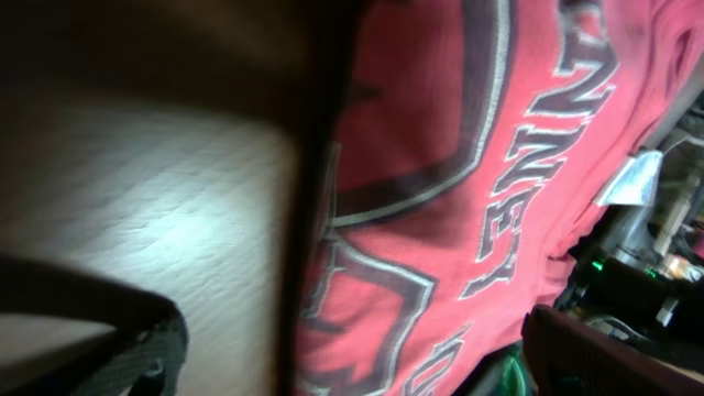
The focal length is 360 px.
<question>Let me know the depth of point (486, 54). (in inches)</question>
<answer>2.8 inches</answer>
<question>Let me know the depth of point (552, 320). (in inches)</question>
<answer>3.3 inches</answer>
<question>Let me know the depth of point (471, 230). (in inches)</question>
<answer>4.1 inches</answer>
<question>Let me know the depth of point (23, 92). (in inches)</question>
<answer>2.3 inches</answer>
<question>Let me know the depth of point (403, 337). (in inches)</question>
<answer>4.7 inches</answer>
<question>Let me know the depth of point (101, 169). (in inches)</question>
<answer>2.7 inches</answer>
